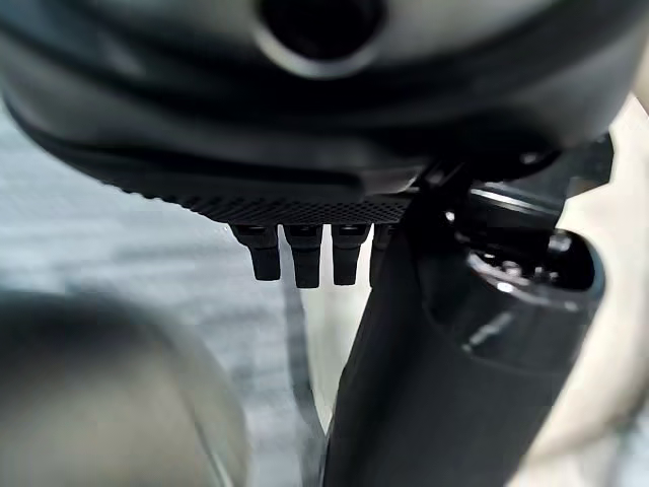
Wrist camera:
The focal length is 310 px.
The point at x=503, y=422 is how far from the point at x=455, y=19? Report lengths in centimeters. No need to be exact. 8
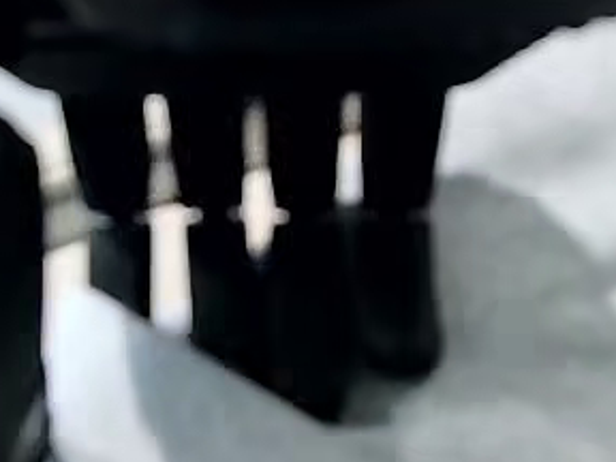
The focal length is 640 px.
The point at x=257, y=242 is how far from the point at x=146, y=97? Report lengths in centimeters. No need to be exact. 5
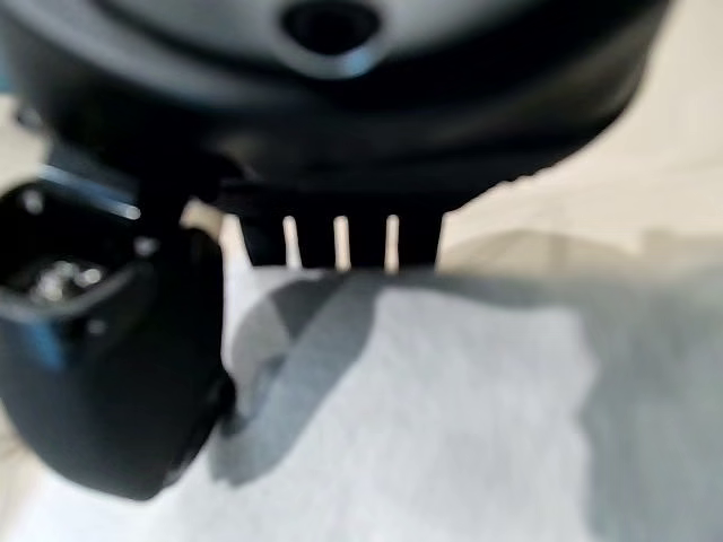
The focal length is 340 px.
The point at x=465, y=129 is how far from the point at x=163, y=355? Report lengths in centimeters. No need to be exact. 8
